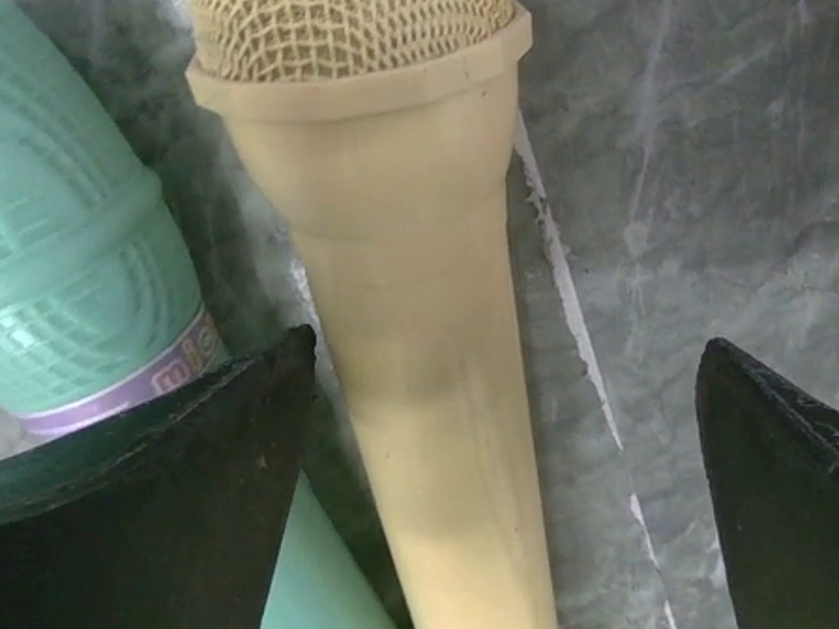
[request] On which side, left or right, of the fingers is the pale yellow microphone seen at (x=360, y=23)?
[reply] left
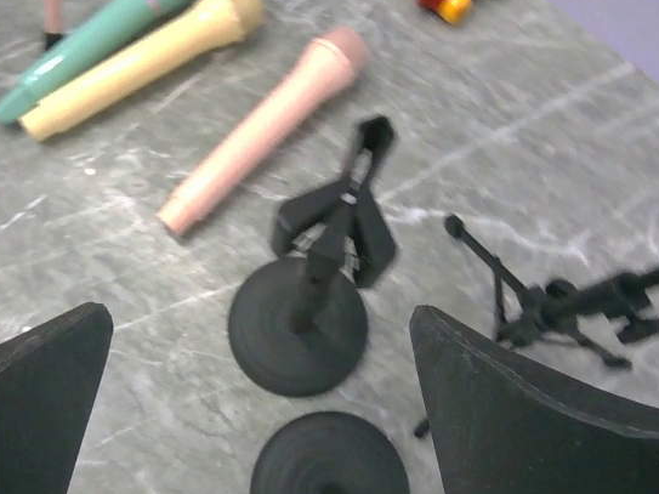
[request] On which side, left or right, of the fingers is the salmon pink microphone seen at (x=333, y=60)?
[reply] right
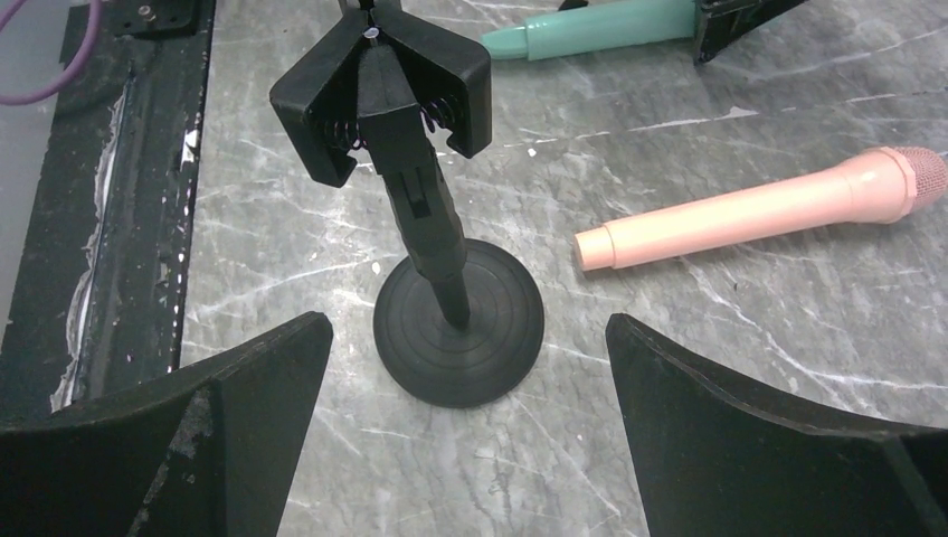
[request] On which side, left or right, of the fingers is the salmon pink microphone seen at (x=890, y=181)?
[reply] right
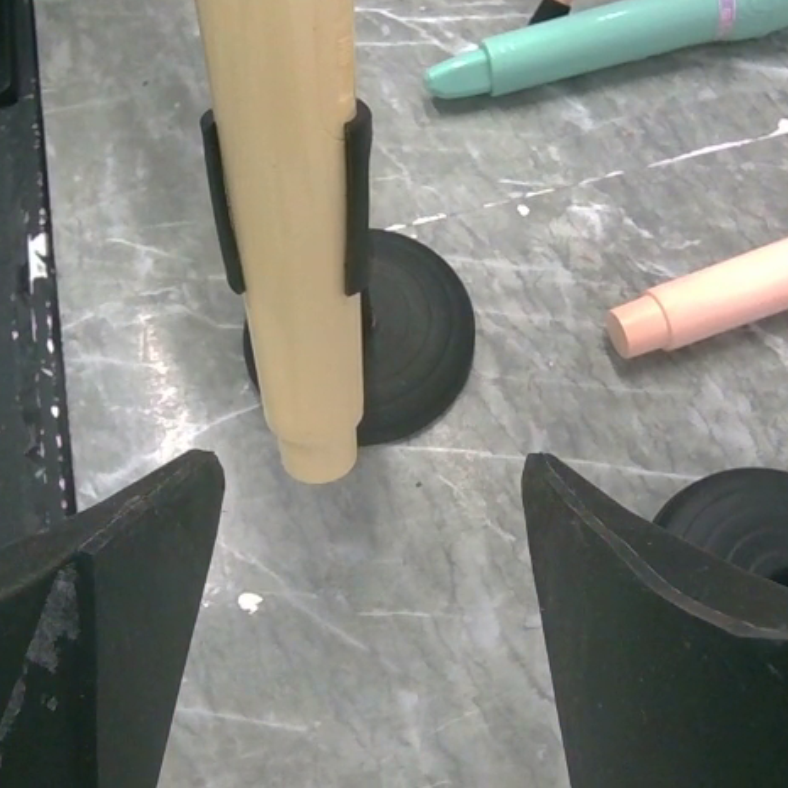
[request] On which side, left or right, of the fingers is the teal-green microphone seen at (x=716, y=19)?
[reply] right
